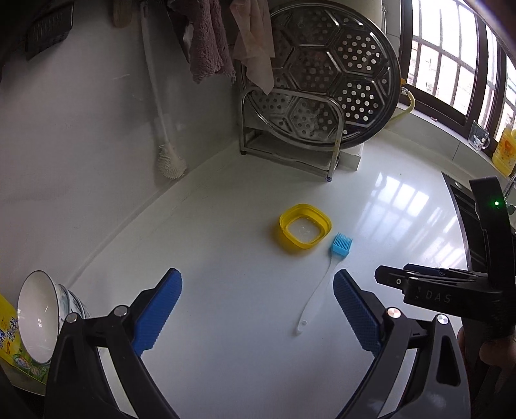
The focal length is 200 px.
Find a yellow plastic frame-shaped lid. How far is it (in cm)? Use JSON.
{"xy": [316, 216], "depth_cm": 30.8}
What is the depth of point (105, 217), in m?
0.224
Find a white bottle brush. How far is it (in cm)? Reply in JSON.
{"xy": [171, 163], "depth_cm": 28.7}
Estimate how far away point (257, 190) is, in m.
0.367
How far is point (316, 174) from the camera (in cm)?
40.1
